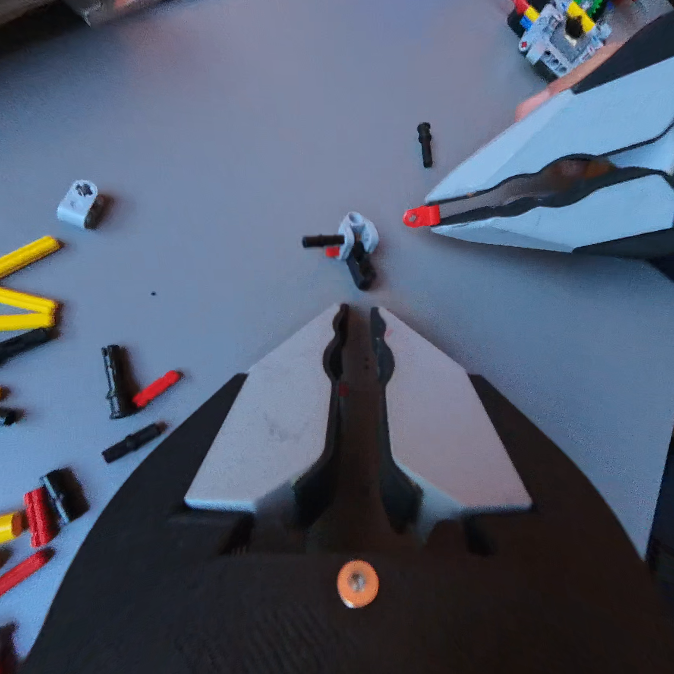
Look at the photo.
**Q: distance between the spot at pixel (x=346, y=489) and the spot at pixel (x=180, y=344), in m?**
~0.084 m

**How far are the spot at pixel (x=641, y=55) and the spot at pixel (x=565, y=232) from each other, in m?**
~0.062 m

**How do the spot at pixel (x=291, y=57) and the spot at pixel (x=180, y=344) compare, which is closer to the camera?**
The spot at pixel (x=180, y=344)

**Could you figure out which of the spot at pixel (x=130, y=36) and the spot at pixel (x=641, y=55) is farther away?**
The spot at pixel (x=130, y=36)

